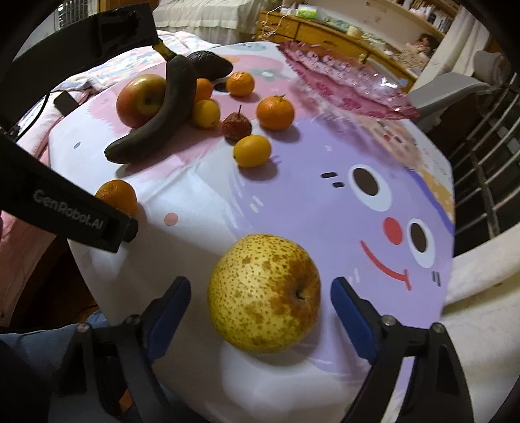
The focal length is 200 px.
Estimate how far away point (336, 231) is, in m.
0.174
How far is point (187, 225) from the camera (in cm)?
15.4
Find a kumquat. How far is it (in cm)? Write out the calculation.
Location: (252, 150)
Edge pixels: (234, 158), (271, 144)
Apparent size = √((271 - 234)² + (158 - 144)²) = 40 px
Real size ≈ 3.6 cm
Depth = focal length × real size / apparent size = 200 × 3.6 / 40 = 18.0 cm
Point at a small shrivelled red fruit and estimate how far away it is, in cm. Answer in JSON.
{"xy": [236, 125], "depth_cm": 18.3}
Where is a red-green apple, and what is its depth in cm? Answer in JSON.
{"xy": [140, 99], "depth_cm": 15.0}
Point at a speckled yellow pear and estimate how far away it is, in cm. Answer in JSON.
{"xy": [264, 293], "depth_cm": 8.6}
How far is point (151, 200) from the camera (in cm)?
15.8
